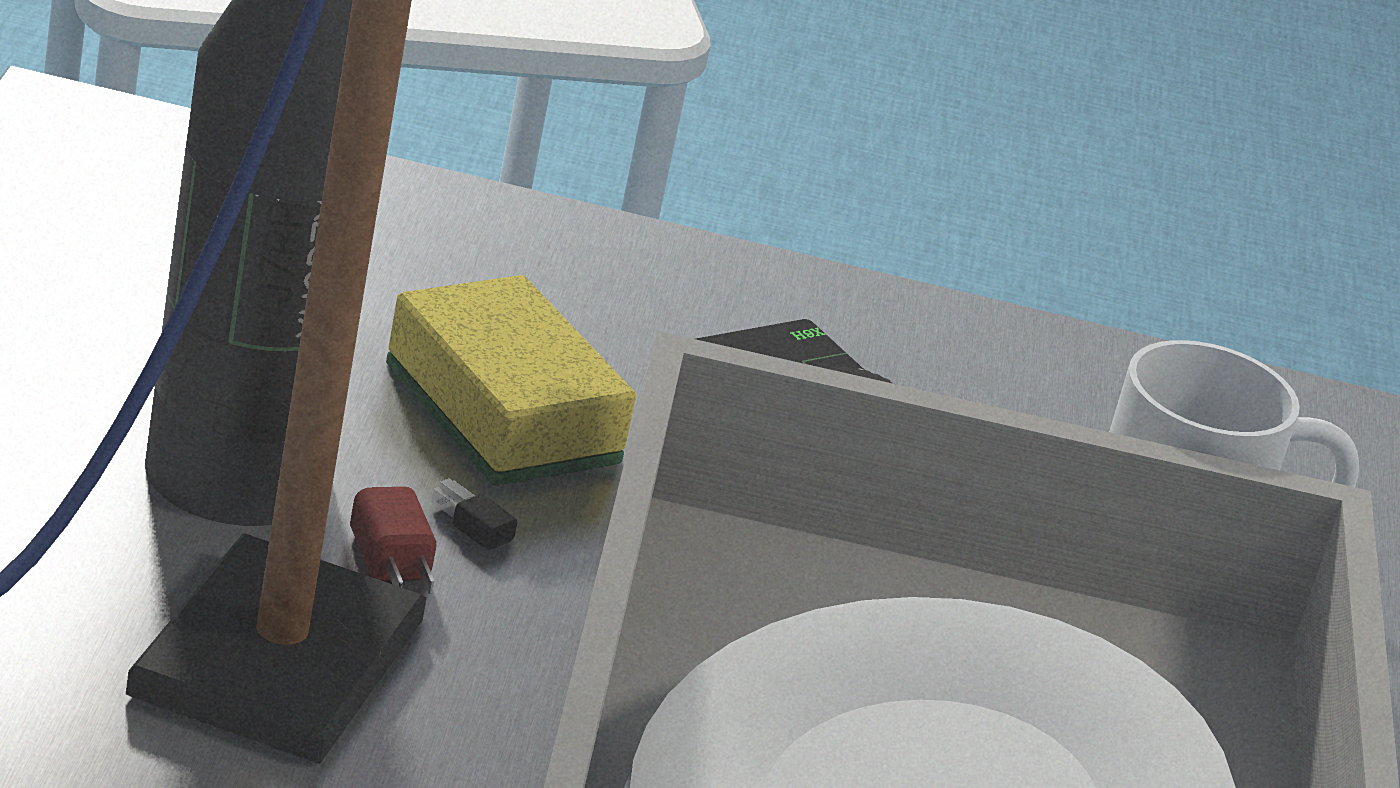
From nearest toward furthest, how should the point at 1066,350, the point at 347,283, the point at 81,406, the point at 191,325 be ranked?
the point at 347,283, the point at 191,325, the point at 81,406, the point at 1066,350

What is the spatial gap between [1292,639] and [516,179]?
1.523 metres

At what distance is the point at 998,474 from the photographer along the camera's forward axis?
145.0 centimetres

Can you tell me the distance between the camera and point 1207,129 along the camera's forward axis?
3.572 meters

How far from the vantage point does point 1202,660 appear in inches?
57.11

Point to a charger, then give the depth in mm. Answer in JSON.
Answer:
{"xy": [394, 535], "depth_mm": 1382}

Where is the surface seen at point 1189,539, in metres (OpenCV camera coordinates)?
(0.202, 0.060, 1.456)

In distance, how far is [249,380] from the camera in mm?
1370

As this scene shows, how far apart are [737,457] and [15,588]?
0.995 feet

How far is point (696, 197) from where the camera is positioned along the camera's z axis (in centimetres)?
324.3

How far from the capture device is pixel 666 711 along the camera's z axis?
130.0 cm

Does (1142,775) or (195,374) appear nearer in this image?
(1142,775)

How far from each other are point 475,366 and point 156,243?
19.1cm

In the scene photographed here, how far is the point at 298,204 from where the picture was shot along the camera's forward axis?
1.331 meters

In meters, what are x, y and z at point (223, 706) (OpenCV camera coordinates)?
(-0.174, 0.114, 1.288)

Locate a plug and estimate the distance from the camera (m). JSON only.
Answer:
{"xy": [475, 514], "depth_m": 1.424}

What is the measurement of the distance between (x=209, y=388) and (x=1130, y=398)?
383mm

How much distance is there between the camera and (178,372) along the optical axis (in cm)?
138.3

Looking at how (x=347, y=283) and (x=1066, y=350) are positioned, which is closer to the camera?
(x=347, y=283)
